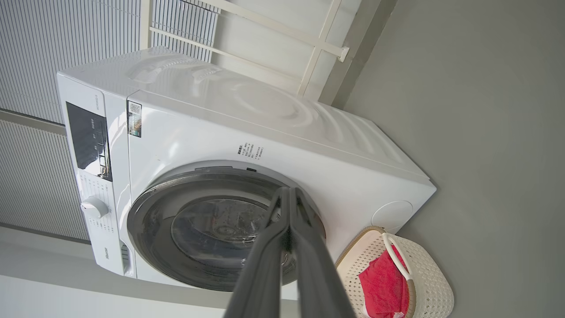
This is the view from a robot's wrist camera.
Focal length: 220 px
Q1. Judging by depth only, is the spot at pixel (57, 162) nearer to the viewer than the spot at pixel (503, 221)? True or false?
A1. False

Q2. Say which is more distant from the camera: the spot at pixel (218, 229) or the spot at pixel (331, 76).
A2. The spot at pixel (331, 76) is more distant.

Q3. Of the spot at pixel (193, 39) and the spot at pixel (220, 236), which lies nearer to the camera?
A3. The spot at pixel (220, 236) is in front.

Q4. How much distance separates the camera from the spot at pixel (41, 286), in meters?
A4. Looks like 1.36 m.

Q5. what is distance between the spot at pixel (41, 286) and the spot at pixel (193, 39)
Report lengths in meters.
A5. They're about 1.88 m apart.

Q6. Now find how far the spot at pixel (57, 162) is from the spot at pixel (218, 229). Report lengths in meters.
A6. roughly 1.69 m

